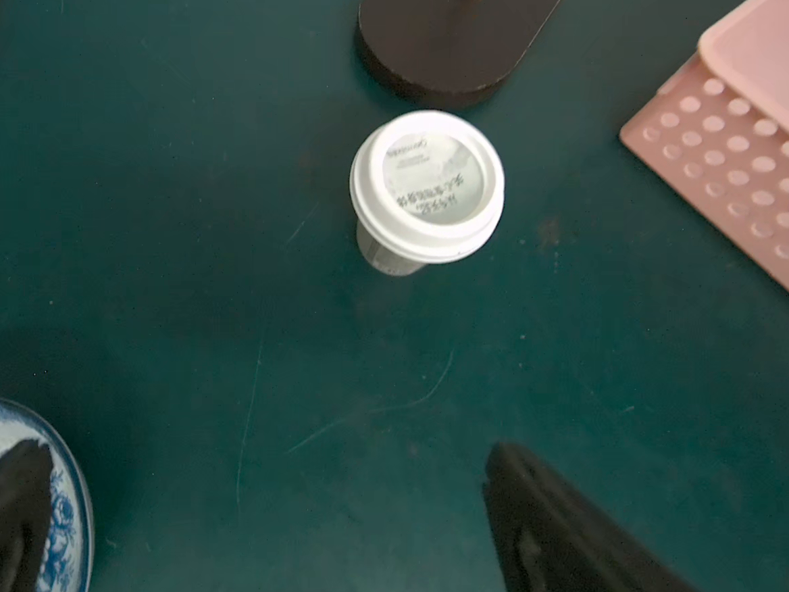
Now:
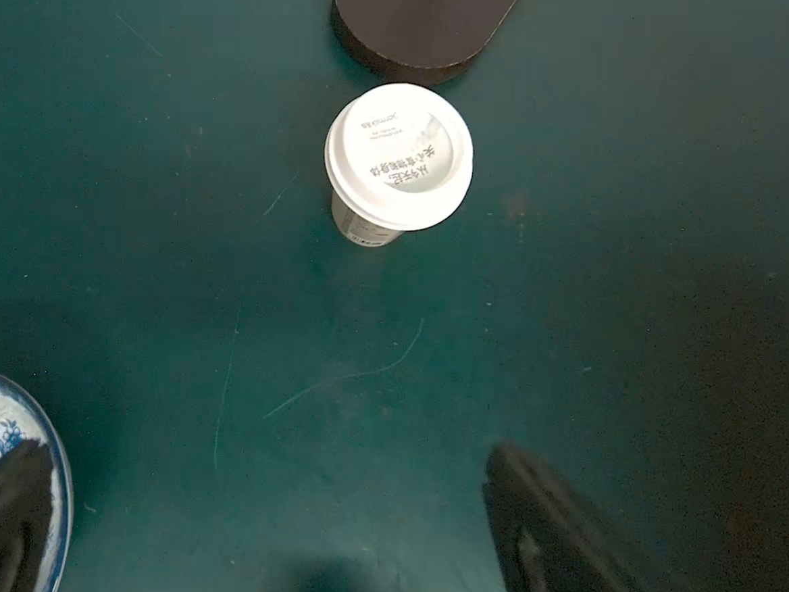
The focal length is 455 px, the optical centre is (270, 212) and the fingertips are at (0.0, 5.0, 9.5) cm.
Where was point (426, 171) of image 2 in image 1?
[454, 200]
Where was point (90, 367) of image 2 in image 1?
[113, 398]
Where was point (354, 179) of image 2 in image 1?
[380, 209]
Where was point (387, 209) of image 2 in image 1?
[414, 240]
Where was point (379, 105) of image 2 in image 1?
[406, 133]
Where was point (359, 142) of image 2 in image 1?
[386, 171]
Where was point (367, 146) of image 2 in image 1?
[394, 174]
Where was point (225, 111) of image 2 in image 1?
[250, 136]
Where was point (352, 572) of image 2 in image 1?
out of view
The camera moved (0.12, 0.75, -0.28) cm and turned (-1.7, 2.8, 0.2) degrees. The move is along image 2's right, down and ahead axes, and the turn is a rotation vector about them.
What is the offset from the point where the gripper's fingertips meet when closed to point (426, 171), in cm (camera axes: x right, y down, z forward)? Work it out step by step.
Same point in image 1: (454, 200)
Lens distortion: small
Without the rotation = (454, 200) rotated by (1.7, -2.8, -0.2) degrees = (429, 186)
Shift in y = 186 - 171 = 15 px
Pixels from centre = 186 - 212 = -26 px
Depth = (focal length * move down - pixels from centre * move ahead) / shift = (455 * 0.75 - (-26) * (-0.28)) / 15 = (341.25 - 7.28) / 15 = 333.97 / 15 = 22.3 cm
Right of the camera = (x - centre x) * depth / focal length = (426 - 270) * 22.3 / 455 = 7.6 cm
Down from the camera = (y - centre y) * depth / focal length = (171 - 212) * 22.3 / 455 = -2.0 cm
From the fingertips = (right, down, depth) - fingertips = (7.6, -2.0, 22.3) - (0.0, 5.0, 9.5) = (7.6, -7.0, 12.8) cm
Is that point where the fingertips would close? no
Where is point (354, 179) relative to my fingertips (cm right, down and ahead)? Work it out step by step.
Same point in image 1: (380, 209)
Lens distortion: small, but non-square pixels can throw off triangulation
Estimated depth ~ 21.7 cm
Right of the camera = (x - centre x) * depth / focal length = (354 - 270) * 21.7 / 455 = 4.0 cm
Down from the camera = (y - centre y) * depth / focal length = (179 - 212) * 21.7 / 455 = -1.6 cm
From the fingertips = (right, down, depth) - fingertips = (4.0, -1.6, 21.7) - (0.0, 5.0, 9.5) = (4.0, -6.6, 12.2) cm
Is that point where the fingertips would close? no
